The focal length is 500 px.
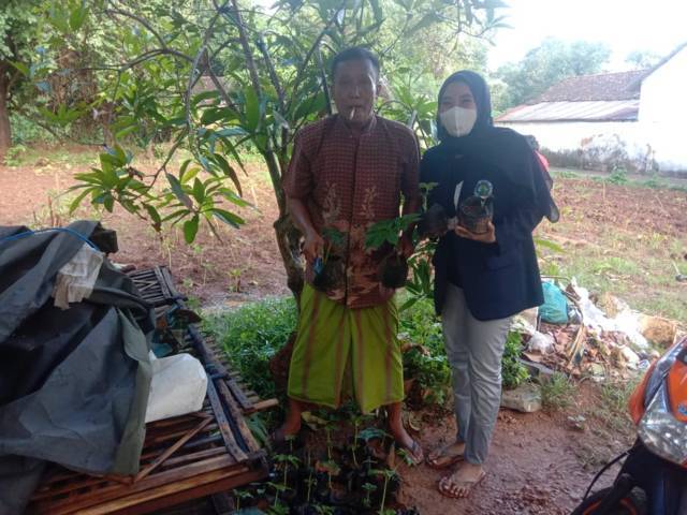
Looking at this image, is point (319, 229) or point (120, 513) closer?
point (120, 513)

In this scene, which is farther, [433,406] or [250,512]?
[433,406]

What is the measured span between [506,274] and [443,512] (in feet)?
3.27

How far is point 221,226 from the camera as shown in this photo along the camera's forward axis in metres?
6.35

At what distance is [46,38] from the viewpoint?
2.66m

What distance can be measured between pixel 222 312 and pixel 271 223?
307 centimetres

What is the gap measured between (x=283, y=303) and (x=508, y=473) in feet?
6.61

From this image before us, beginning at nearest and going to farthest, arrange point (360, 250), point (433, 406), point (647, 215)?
point (360, 250) → point (433, 406) → point (647, 215)

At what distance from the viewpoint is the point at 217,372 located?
80.0 inches

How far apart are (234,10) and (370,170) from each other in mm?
879

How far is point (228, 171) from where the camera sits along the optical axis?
1942 millimetres

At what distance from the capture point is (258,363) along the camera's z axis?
2.76 meters

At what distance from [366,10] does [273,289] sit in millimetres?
2554

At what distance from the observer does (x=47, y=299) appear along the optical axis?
4.98ft

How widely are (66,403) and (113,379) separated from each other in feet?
0.49

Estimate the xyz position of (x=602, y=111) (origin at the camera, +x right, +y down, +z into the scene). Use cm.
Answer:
(848, -479, 1622)

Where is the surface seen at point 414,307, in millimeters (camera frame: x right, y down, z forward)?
(510, 356, 3541)

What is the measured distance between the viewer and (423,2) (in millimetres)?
2129

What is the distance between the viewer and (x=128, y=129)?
7.73 ft

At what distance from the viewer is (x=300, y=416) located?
2.25 meters

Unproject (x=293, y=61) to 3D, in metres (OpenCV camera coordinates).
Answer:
(-0.23, -0.89, 2.26)

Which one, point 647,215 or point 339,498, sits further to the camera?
point 647,215

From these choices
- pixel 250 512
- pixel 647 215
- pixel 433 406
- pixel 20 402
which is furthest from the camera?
pixel 647 215
